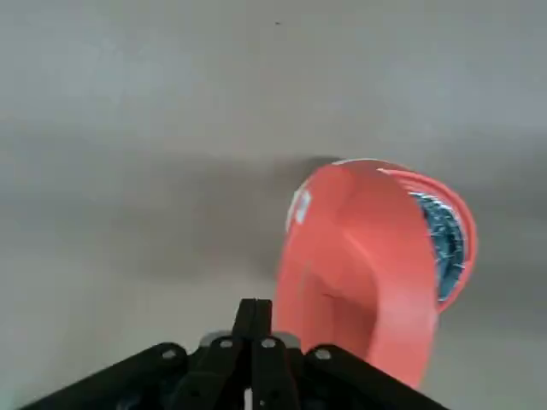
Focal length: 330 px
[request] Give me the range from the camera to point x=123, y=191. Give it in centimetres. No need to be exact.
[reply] 46 centimetres.
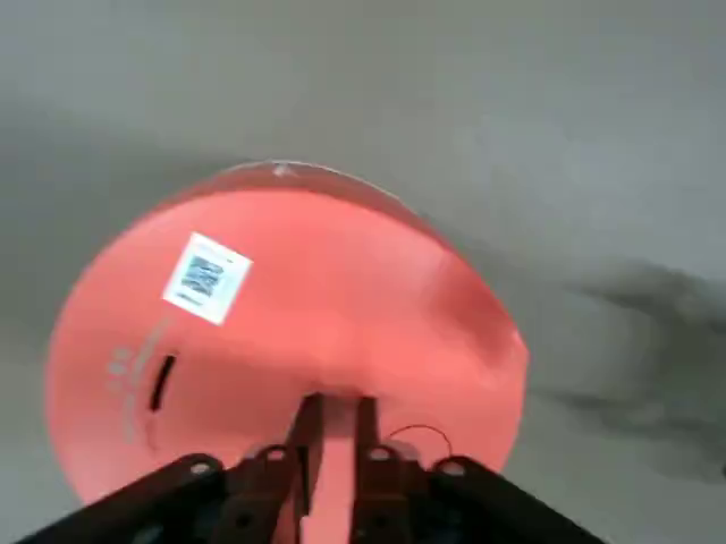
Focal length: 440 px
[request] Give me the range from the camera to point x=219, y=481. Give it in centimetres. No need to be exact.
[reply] 11 centimetres.
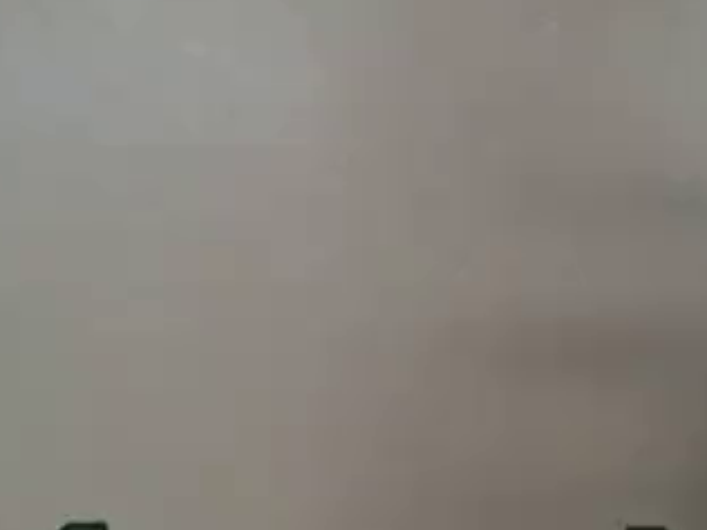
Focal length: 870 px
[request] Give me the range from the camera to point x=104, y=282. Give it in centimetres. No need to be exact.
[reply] 60 centimetres.
